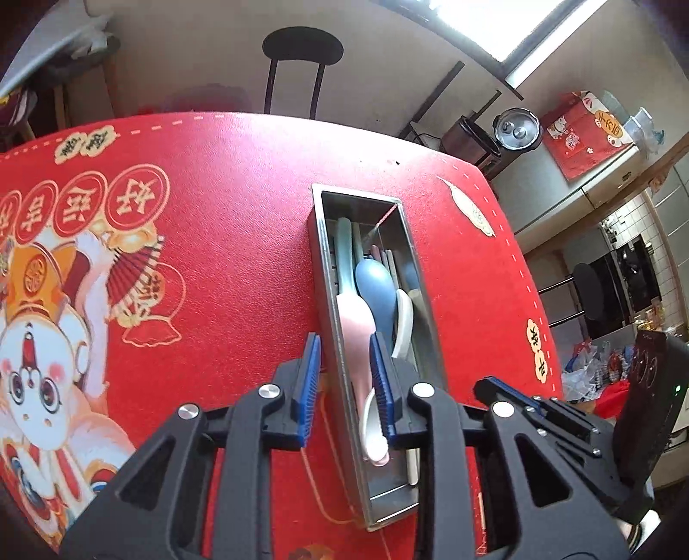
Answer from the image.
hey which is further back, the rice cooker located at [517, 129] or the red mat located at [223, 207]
Farther: the rice cooker

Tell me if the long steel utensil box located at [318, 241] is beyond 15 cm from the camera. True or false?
True

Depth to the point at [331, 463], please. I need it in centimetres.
17.5 cm from the camera.

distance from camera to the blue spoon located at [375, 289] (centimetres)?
Somewhere near 22.9 cm.

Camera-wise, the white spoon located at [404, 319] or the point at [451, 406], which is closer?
The nearer one is the point at [451, 406].

